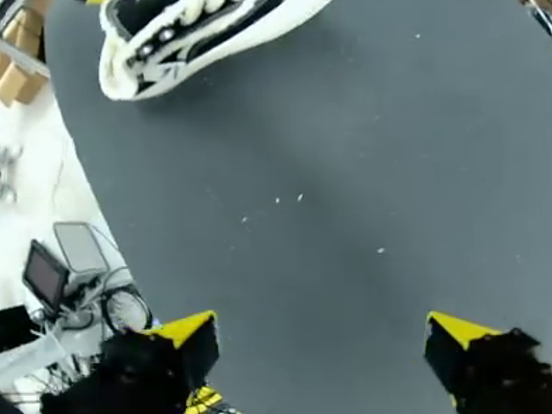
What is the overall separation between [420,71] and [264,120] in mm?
189

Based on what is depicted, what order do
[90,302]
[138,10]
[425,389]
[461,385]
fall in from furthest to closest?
1. [90,302]
2. [425,389]
3. [138,10]
4. [461,385]

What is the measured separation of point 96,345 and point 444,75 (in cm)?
130.5

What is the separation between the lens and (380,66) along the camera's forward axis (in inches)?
11.48

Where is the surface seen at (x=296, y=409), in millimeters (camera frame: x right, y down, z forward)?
(15, 230, 280)

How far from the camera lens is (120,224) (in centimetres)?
32.6

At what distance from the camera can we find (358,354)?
27.5 cm

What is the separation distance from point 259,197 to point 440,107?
222 millimetres

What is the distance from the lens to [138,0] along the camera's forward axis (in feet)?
0.52

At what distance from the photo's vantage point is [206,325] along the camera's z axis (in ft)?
0.35

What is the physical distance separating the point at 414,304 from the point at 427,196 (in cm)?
11.5

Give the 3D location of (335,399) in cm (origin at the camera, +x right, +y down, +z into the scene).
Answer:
(5.9, 21.5, 27.4)

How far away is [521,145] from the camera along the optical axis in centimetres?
25.9

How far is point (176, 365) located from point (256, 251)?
0.22m

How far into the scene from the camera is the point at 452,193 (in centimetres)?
27.1

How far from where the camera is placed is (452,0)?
0.28 metres

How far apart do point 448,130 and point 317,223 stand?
6.99 inches

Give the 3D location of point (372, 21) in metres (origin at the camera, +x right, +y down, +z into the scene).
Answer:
(0.111, -0.229, 0.297)

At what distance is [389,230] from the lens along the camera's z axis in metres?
0.28

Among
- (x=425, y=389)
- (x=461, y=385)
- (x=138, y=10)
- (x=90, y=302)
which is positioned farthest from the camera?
(x=90, y=302)

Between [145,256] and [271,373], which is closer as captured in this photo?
[271,373]

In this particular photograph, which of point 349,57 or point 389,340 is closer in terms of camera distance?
point 389,340

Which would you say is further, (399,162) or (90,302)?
(90,302)
